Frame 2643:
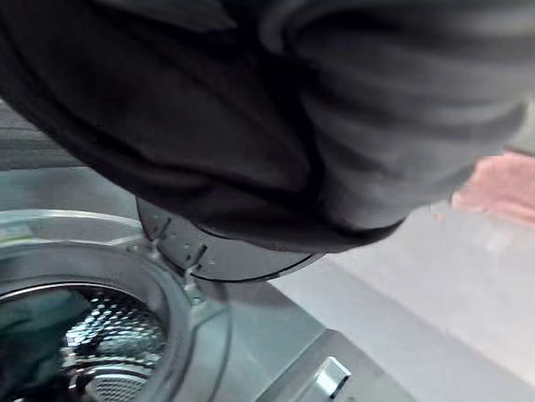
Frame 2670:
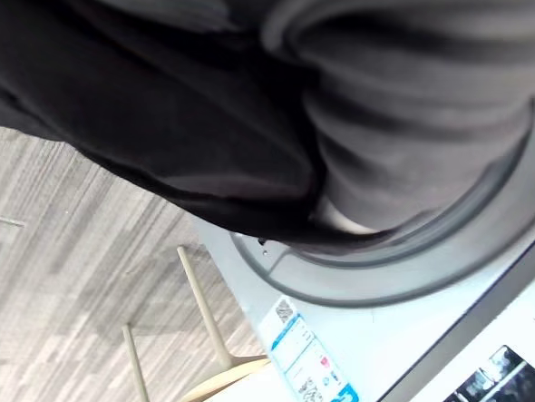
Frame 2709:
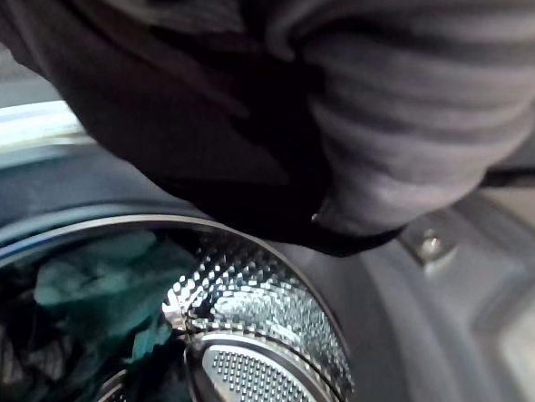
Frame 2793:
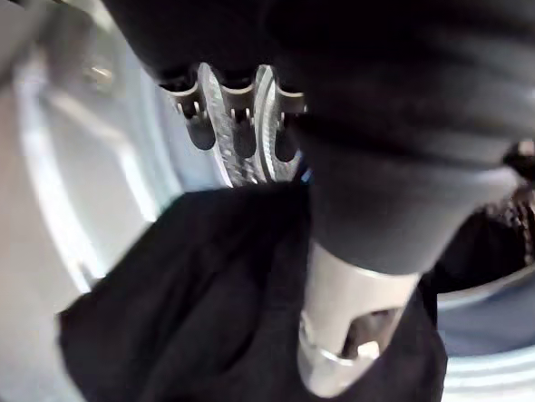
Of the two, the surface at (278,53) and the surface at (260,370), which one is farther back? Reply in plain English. The surface at (260,370) is more distant.
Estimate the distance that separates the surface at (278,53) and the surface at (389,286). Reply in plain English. I'd say 0.061 metres.
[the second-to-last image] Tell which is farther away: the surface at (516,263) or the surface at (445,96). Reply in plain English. The surface at (516,263) is more distant.
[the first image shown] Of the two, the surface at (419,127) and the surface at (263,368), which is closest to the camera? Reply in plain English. The closer one is the surface at (419,127).
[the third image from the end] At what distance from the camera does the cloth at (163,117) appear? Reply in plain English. It's about 0.071 metres away.
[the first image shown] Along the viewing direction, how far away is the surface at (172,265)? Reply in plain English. Somewhere near 0.404 metres.
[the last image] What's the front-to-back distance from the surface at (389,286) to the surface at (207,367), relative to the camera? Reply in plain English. It's 0.061 metres deeper.
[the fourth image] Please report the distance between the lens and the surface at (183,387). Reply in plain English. 0.125 metres.
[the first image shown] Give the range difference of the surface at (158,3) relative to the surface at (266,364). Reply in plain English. Around -0.246 metres, I think.
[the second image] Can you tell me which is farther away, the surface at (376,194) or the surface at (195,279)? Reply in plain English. The more distant is the surface at (195,279).
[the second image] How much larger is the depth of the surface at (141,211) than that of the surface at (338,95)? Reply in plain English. 0.731 metres.
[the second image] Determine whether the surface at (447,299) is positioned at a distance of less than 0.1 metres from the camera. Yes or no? no
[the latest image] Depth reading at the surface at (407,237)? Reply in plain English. I'd estimate 0.060 metres.
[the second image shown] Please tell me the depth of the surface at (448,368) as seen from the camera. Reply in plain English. 0.183 metres or so.
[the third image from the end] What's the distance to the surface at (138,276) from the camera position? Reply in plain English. Estimated at 0.902 metres.
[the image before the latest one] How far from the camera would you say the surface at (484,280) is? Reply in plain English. It's 0.115 metres away.
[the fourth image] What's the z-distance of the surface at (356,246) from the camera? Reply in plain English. Maybe 0.064 metres.
